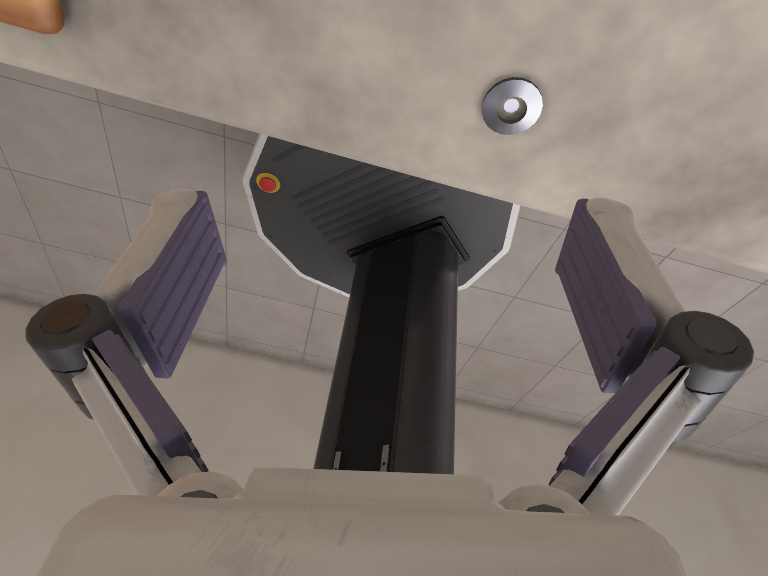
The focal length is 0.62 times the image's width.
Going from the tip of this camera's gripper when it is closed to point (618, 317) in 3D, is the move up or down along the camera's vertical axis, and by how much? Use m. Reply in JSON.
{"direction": "down", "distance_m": 0.022}

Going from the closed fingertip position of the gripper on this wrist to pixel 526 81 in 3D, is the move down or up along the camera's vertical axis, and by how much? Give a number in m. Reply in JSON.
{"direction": "up", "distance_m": 0.091}

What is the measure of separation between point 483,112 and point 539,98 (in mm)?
30

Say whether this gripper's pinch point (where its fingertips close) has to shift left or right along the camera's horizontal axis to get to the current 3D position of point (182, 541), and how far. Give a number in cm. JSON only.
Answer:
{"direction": "left", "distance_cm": 2.3}

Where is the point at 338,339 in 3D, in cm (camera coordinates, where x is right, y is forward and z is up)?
(-16.9, 180.0, -19.2)

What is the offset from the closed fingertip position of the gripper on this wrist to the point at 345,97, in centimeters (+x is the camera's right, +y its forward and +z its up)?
(-2.3, 13.6, 9.1)

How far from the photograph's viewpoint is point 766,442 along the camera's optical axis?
79.49 inches

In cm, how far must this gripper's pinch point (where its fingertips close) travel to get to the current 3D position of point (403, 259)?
82.8

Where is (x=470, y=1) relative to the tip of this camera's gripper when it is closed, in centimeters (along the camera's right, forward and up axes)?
(3.9, 9.3, 11.9)

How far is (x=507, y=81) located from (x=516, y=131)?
30 millimetres

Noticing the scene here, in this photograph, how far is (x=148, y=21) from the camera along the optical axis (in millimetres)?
252

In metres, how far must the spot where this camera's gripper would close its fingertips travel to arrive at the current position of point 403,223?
0.868

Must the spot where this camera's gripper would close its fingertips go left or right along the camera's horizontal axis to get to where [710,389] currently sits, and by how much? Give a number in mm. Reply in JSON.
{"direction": "right", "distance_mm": 58}

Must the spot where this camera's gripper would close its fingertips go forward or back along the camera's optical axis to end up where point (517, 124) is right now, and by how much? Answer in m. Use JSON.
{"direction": "forward", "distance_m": 0.132}

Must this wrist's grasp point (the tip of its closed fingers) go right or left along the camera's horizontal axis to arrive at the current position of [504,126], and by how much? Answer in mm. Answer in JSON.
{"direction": "right", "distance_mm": 65}

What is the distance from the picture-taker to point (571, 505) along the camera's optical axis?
0.222ft

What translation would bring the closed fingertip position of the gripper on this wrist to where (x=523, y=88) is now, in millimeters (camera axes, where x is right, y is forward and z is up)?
(71, 117, 88)

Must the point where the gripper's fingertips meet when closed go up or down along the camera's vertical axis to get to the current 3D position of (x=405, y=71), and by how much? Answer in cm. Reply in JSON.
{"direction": "up", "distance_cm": 9.9}

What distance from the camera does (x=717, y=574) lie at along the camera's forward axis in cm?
182.6
